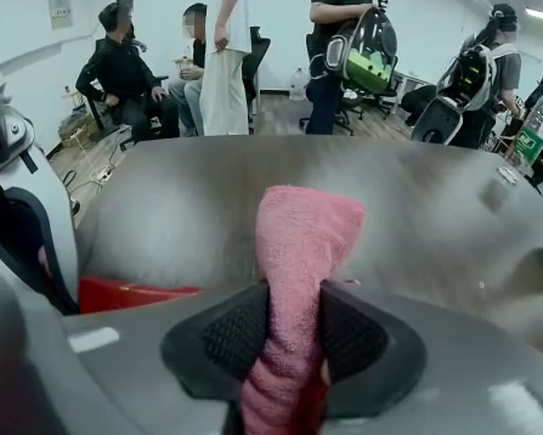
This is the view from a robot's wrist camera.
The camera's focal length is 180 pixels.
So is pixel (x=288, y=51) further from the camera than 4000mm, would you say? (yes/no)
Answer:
no
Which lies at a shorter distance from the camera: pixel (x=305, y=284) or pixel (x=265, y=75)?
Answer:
pixel (x=305, y=284)
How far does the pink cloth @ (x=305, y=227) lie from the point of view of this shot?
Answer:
108mm
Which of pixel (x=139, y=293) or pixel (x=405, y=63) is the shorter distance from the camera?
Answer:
pixel (x=139, y=293)
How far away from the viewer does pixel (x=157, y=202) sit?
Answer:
230mm
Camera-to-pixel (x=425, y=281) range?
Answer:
158mm
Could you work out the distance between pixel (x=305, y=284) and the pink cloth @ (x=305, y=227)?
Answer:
33mm
